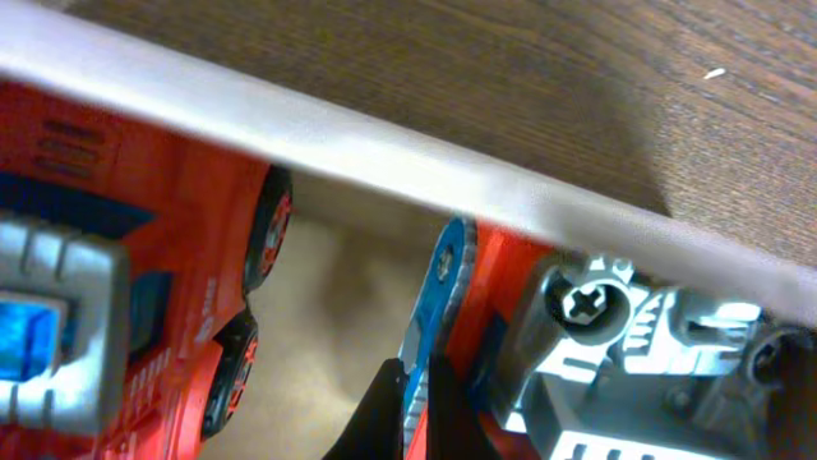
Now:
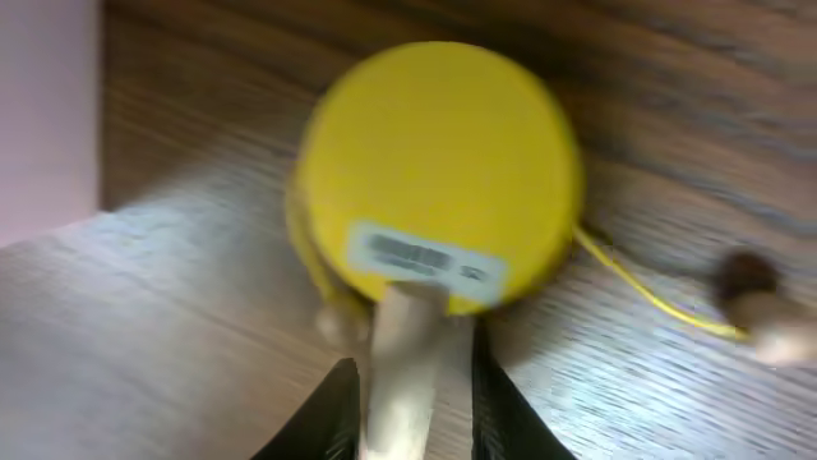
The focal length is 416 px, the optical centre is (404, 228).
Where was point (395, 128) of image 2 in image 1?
out of view
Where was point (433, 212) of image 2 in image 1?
out of view
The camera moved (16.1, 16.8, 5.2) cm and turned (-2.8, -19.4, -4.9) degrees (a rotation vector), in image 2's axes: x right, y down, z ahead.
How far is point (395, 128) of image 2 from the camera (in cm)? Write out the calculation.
In image 1: out of view, so can't triangulate
Depth ~ 7.0 cm
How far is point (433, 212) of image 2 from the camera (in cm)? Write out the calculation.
In image 1: out of view, so can't triangulate
Depth ~ 7.3 cm
